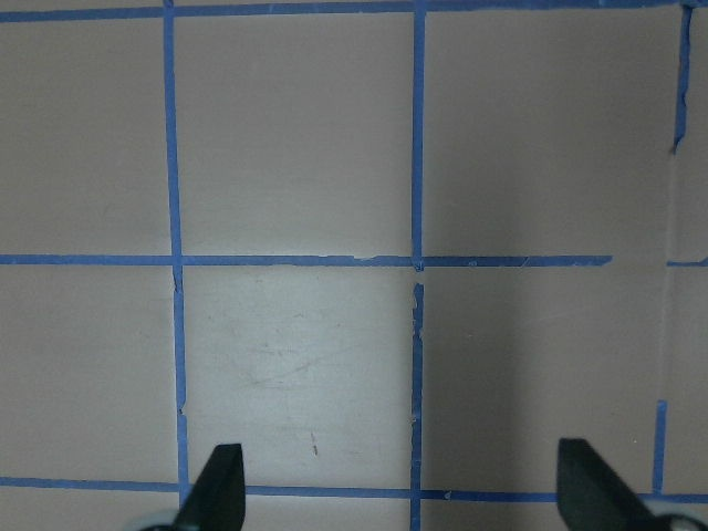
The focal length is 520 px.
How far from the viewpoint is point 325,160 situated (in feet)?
1.629

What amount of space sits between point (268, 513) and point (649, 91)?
560 millimetres

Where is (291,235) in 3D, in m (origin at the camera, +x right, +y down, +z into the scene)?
(-0.070, -0.029, 0.507)

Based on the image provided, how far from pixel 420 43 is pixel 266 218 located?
0.721ft

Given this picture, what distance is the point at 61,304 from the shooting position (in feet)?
1.723

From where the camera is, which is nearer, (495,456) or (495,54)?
(495,54)

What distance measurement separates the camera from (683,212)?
1.600 ft

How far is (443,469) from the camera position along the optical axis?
1.732 ft

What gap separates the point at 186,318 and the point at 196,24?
28.2 centimetres

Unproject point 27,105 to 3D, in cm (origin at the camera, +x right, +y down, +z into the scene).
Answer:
(-32.7, -15.5, 50.2)

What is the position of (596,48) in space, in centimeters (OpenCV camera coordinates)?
(21.4, -19.9, 47.3)

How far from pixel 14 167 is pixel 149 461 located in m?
0.328

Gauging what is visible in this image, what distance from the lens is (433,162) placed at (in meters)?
0.492

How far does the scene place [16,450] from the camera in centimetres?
54.5

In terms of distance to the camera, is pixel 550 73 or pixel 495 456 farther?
pixel 495 456

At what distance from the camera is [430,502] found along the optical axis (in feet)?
1.747

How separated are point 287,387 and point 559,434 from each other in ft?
0.911

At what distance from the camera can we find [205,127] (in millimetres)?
497

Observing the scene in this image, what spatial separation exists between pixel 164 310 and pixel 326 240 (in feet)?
0.589

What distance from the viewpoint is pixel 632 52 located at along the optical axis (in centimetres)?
47.2
